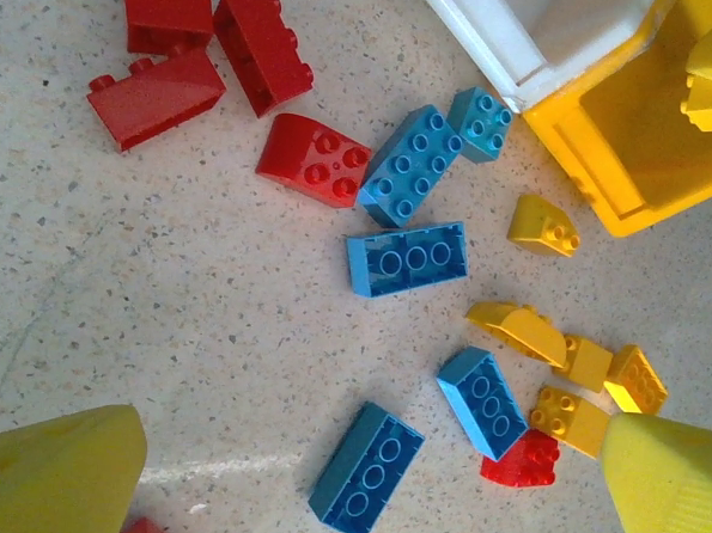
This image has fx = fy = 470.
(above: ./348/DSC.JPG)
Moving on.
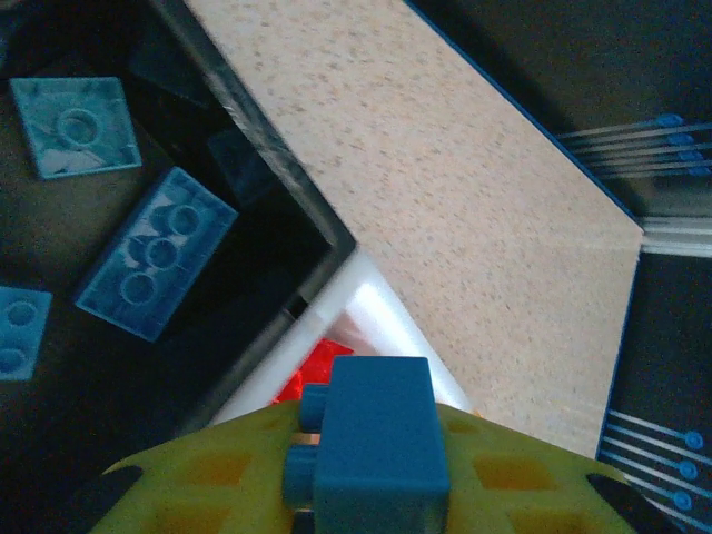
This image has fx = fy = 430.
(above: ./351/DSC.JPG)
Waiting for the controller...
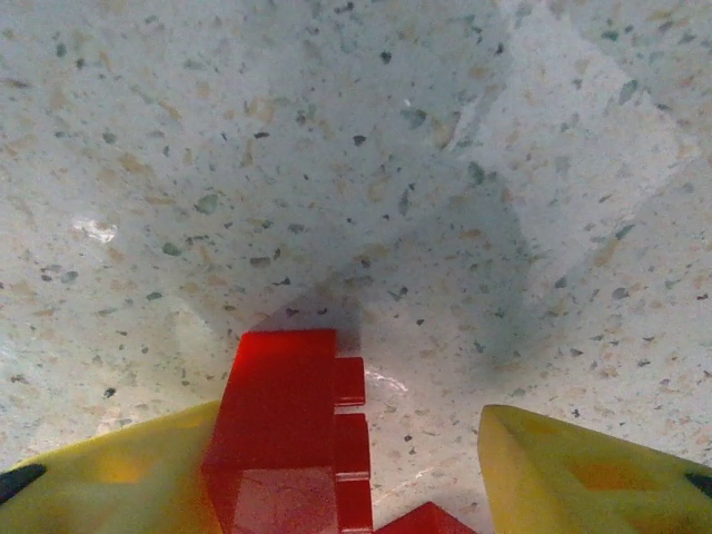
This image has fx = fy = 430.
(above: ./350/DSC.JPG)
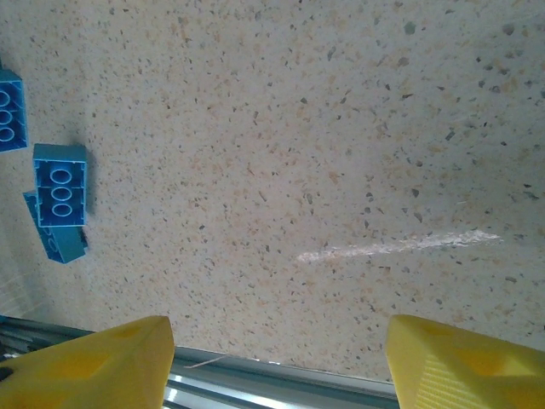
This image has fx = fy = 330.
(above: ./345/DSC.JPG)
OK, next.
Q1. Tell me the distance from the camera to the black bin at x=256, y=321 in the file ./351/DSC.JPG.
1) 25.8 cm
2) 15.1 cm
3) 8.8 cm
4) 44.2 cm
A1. 2) 15.1 cm

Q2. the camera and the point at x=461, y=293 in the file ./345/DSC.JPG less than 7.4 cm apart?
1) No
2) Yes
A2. 1) No

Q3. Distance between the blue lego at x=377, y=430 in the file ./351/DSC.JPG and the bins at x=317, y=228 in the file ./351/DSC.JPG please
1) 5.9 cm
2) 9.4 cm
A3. 2) 9.4 cm

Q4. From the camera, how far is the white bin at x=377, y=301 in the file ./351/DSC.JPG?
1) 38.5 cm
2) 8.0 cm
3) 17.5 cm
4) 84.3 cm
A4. 3) 17.5 cm

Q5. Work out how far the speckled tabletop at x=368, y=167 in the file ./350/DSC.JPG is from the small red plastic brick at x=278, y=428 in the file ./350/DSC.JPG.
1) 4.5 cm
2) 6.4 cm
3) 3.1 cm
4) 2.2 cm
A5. 1) 4.5 cm

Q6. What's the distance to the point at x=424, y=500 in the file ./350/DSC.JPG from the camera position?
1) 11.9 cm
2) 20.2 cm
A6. 1) 11.9 cm

